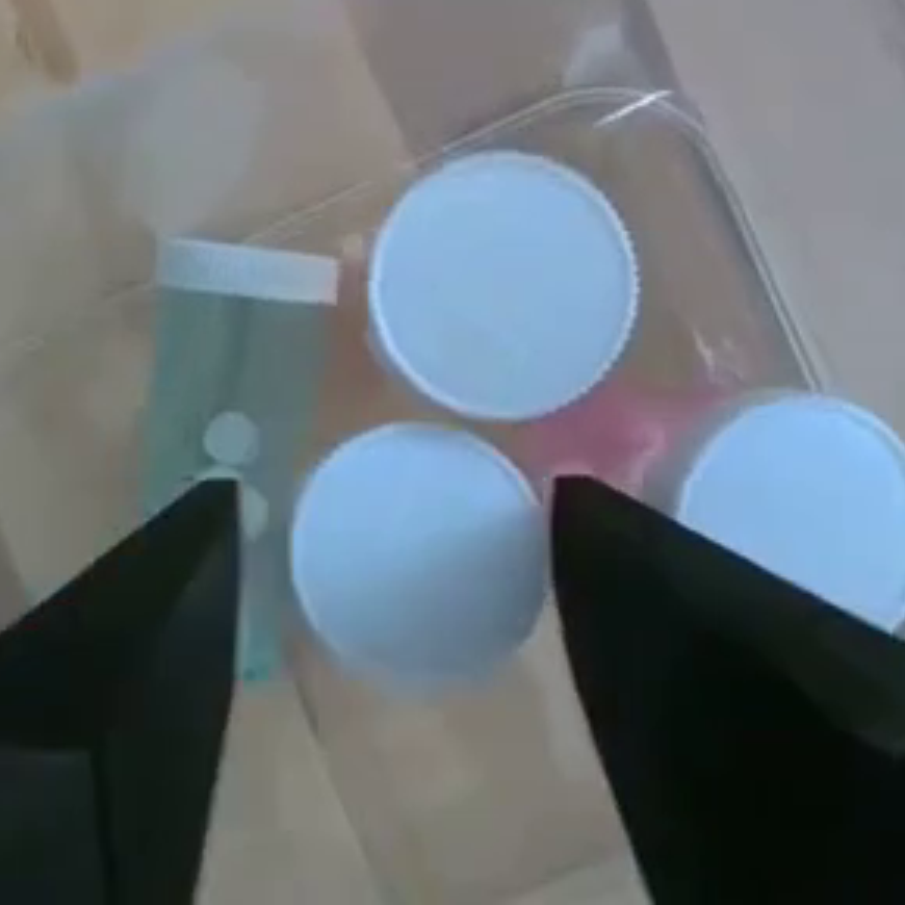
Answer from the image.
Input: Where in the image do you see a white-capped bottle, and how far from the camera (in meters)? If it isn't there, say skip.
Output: x=410, y=557, 0.099 metres
